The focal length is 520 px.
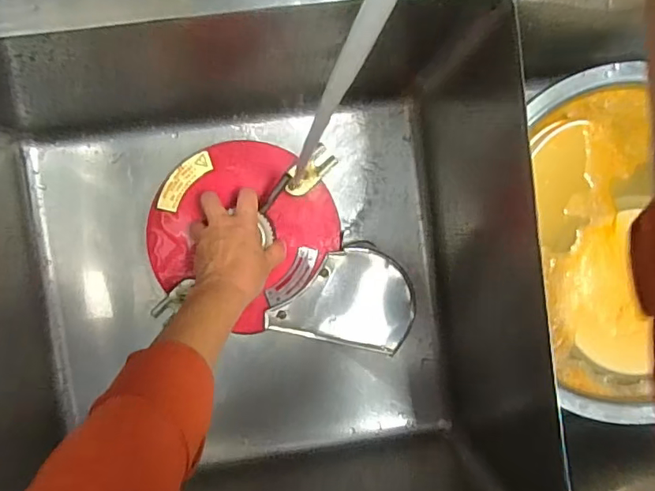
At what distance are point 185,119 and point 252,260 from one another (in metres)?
0.244

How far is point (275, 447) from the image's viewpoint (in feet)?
2.340

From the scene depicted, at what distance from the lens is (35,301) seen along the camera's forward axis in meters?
0.646

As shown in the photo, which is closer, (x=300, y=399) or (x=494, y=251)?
(x=494, y=251)

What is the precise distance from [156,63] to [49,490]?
47.6 centimetres

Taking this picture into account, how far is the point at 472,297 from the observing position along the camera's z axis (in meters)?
0.655

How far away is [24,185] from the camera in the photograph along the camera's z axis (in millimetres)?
632

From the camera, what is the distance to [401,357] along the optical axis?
69.5 centimetres

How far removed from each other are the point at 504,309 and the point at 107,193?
0.515 m

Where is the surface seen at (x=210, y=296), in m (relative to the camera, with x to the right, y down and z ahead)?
(-0.101, 0.044, 0.447)

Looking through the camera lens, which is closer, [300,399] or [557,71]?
[557,71]

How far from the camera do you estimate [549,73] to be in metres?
0.636

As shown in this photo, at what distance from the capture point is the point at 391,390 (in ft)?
2.306

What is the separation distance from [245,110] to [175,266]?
214 millimetres

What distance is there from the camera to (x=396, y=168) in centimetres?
68.1

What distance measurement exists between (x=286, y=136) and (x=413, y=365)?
347 mm

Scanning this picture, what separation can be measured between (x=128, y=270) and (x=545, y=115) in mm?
544

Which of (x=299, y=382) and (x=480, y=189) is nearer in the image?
(x=480, y=189)

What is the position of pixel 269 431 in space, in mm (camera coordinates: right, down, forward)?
(-80, 256, 716)

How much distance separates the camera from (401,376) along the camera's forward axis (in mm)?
698

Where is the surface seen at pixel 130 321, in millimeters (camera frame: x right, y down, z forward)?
(-256, 99, 674)
